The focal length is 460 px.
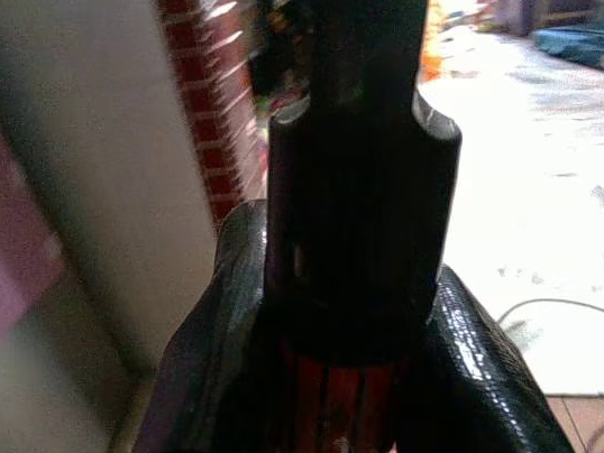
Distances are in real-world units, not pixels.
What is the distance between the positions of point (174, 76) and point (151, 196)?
0.238 metres

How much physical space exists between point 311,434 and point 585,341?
1229mm

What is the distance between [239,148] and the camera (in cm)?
76.6

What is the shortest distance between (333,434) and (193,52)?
0.690 metres

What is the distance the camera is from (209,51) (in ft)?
2.192

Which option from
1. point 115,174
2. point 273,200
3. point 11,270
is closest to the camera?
point 273,200

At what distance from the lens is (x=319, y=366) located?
2.46 inches

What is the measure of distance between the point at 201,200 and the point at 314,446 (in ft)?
2.555

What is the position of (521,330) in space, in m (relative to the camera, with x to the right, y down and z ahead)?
(0.542, 0.257, 1.142)

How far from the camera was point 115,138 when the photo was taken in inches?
31.08

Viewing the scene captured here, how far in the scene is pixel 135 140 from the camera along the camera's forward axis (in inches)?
30.92

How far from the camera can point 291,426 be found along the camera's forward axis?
0.234 feet

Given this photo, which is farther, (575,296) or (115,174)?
(575,296)

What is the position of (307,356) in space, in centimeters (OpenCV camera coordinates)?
(0.1, 1.8, 6.2)

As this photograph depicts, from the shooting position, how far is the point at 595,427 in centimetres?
92.5

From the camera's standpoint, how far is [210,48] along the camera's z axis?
2.189 ft

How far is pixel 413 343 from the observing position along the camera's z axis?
0.062 metres

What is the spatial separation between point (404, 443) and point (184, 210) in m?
0.813

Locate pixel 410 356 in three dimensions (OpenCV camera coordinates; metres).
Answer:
(0.015, 0.018, 0.063)

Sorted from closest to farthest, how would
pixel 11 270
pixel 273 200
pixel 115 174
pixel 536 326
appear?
1. pixel 273 200
2. pixel 11 270
3. pixel 115 174
4. pixel 536 326

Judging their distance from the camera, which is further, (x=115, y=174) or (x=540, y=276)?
(x=540, y=276)

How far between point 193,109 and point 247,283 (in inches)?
27.75

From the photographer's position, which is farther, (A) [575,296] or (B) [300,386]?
(A) [575,296]
